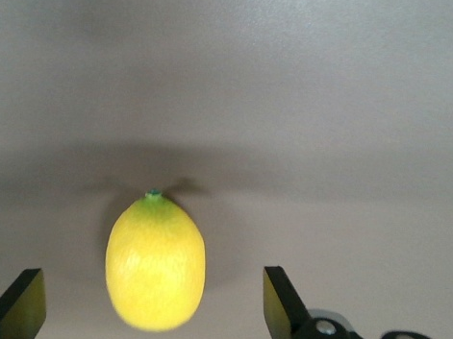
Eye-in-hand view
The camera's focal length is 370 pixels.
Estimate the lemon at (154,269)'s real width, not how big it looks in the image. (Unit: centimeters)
5.9 cm

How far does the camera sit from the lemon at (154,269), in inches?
8.2 in

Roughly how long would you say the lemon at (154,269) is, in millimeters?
84 mm

